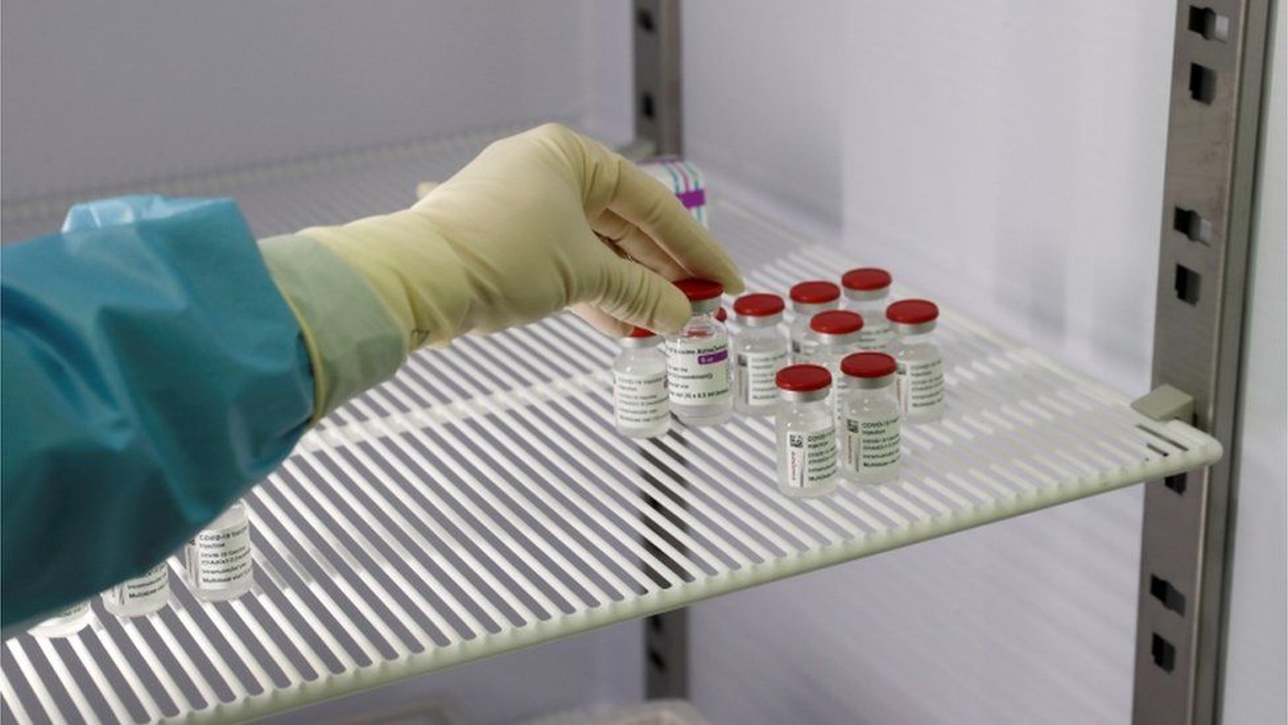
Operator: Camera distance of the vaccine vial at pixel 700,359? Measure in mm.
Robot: About 964 millimeters
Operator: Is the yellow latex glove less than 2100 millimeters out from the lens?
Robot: Yes
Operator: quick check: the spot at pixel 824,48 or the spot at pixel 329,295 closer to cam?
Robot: The spot at pixel 329,295
